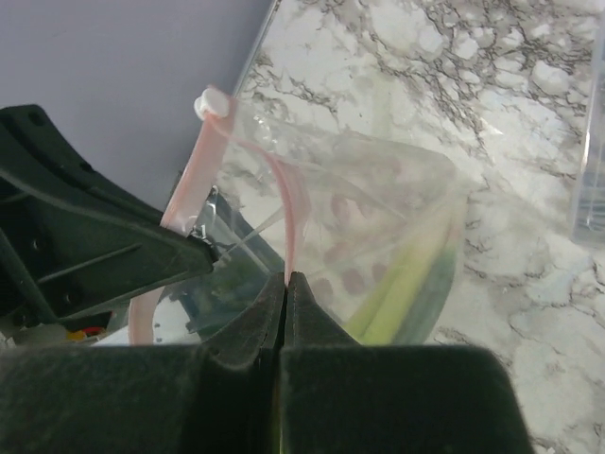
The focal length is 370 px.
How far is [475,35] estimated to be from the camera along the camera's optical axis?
395mm

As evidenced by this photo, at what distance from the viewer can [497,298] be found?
39.4 cm

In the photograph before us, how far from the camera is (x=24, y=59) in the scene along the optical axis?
1.436 ft

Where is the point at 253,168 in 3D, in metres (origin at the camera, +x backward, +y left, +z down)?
(-0.599, 0.083, -0.097)

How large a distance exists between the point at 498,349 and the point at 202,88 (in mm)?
572

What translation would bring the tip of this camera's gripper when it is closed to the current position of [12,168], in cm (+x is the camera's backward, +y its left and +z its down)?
(-0.8, 11.9, -4.5)

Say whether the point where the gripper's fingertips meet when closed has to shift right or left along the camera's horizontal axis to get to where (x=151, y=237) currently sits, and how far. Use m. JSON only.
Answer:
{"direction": "left", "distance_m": 0.067}

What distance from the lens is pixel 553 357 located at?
0.367m

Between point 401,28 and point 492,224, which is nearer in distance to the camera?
point 492,224

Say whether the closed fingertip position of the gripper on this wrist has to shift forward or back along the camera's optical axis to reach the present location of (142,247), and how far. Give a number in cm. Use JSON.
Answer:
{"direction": "forward", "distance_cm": 2.9}

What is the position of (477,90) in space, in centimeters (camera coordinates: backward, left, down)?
(-39.6, -18.6, -14.9)

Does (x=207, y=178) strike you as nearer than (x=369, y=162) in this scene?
Yes

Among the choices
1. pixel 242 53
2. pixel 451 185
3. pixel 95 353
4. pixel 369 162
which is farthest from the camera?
pixel 242 53

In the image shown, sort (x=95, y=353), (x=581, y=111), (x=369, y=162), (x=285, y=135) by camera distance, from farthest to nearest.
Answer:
1. (x=285, y=135)
2. (x=369, y=162)
3. (x=581, y=111)
4. (x=95, y=353)

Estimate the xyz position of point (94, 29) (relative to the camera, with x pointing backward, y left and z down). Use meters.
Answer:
(-0.465, 0.268, -0.252)

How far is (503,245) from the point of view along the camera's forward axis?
389 mm

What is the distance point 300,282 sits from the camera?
4.96 inches

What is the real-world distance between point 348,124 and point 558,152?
241 mm

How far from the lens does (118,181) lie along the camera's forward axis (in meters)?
0.630

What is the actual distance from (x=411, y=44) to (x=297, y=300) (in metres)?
0.426

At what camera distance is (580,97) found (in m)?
0.344

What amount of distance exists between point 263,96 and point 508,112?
351 millimetres

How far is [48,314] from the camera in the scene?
17.6cm

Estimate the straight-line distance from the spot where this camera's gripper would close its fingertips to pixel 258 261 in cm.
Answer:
45.8

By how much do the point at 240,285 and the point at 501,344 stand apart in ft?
1.172

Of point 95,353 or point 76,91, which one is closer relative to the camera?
point 95,353

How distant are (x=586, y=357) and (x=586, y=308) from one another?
1.83 inches
